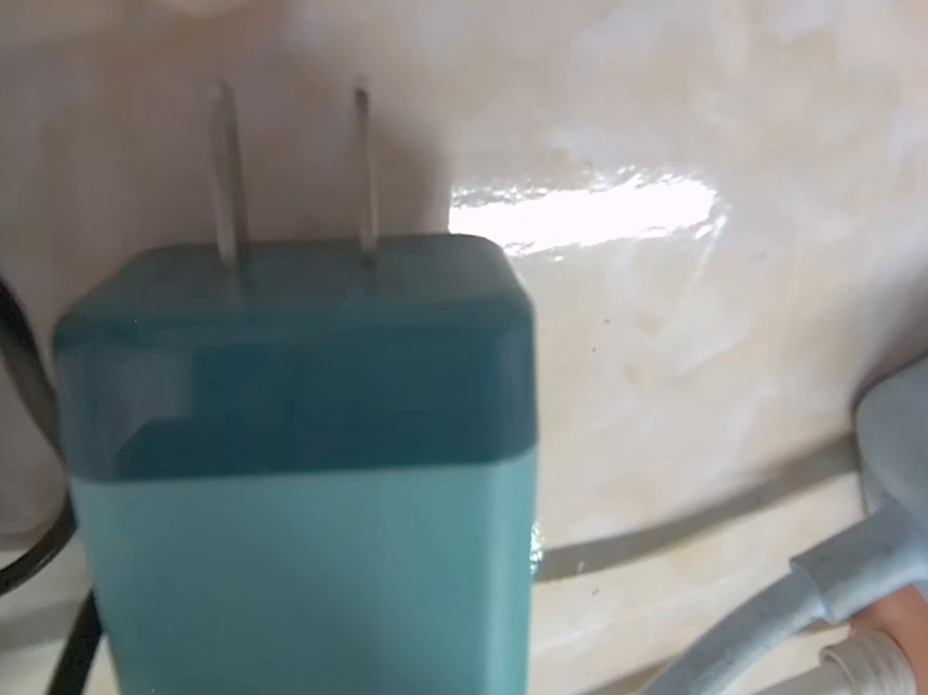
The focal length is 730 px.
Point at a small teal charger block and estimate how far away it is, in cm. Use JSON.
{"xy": [293, 404], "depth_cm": 5.7}
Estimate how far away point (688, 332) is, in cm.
10.1
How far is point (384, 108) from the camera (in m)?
0.076
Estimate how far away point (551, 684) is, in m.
0.137
